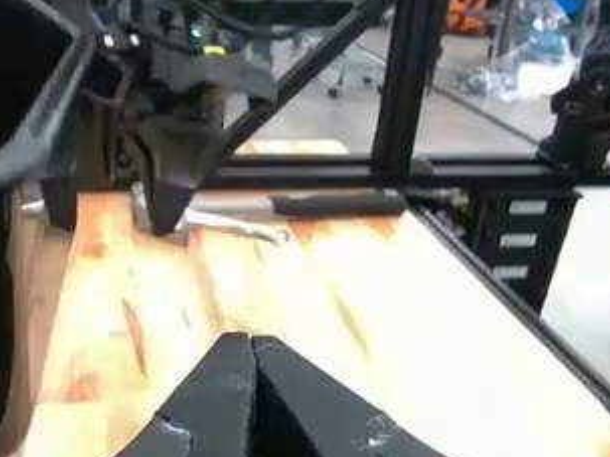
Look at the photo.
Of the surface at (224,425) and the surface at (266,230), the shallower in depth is the surface at (224,425).
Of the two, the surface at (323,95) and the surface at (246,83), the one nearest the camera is the surface at (246,83).
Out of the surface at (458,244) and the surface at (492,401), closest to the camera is the surface at (492,401).
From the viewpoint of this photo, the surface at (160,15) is 17 inches away.
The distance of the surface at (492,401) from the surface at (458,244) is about 9 inches.
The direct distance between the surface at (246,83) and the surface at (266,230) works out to 10 inches.
